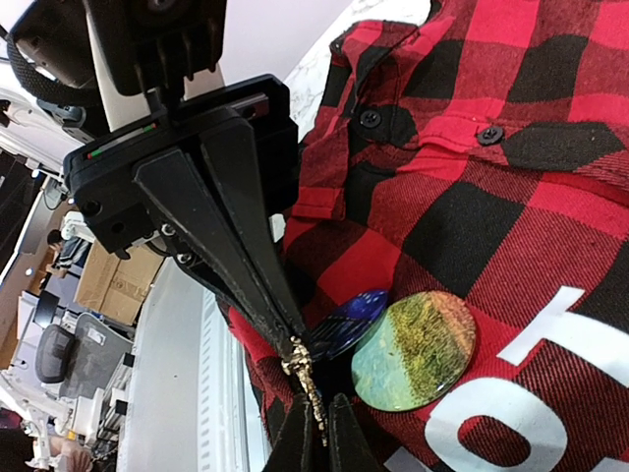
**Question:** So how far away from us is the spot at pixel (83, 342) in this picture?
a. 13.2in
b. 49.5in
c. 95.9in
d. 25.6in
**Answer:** b

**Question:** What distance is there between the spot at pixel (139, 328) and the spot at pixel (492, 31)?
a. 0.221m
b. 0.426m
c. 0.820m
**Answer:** c

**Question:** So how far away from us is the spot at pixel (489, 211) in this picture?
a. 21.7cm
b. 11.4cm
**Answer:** b

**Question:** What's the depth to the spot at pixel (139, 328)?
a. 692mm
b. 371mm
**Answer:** a

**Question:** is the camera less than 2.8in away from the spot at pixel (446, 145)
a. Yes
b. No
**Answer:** b

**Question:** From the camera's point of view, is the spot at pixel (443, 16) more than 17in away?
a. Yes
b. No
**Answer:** b

